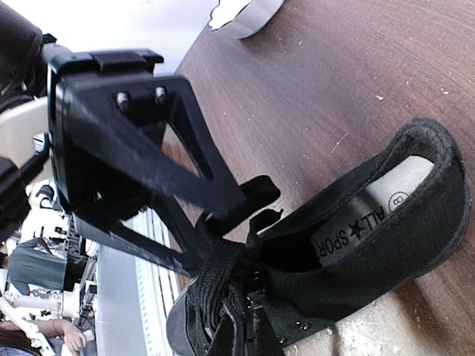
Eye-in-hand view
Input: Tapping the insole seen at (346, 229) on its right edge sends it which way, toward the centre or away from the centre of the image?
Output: Toward the centre.
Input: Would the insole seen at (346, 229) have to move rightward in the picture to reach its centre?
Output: No.
